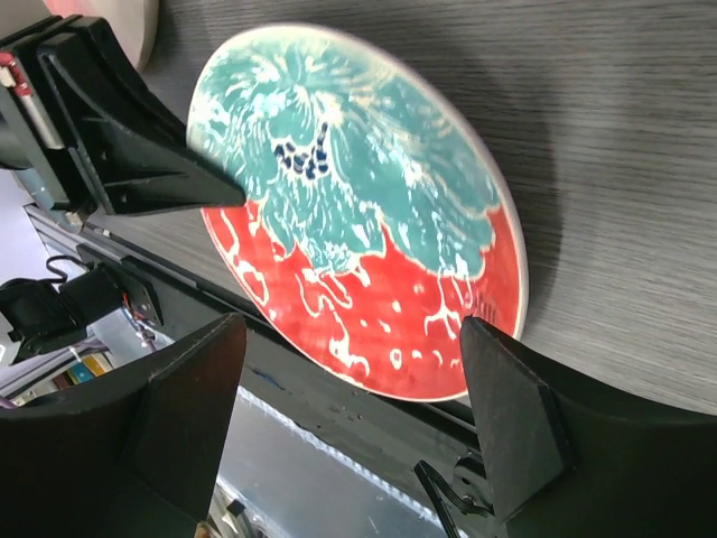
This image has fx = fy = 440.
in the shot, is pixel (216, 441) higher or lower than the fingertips lower
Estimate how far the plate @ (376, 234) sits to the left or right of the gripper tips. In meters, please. right: 0.011 m
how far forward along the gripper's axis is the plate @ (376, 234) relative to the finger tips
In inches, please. 3.3 in
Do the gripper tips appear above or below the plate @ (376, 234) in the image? below
